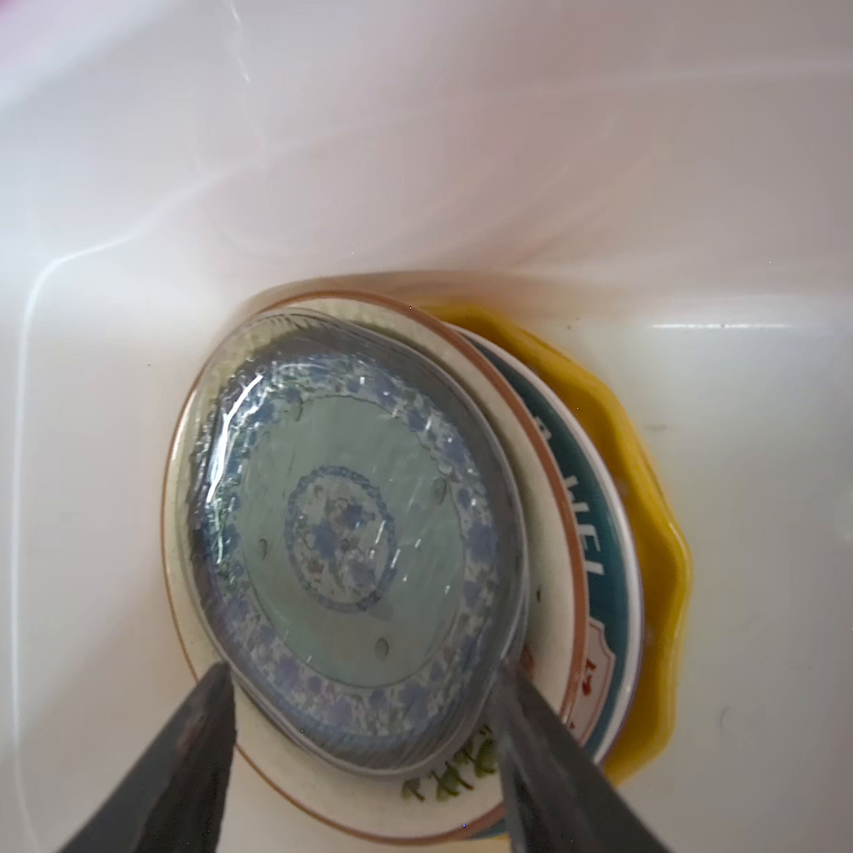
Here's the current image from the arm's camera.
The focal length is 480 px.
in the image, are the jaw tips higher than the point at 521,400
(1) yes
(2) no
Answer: (2)
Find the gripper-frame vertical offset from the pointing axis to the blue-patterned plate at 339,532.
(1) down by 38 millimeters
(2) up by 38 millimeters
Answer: (1)
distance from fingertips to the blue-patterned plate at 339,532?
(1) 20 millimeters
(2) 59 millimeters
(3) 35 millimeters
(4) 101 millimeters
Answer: (4)
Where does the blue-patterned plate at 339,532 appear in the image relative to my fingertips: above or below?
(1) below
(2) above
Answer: (2)
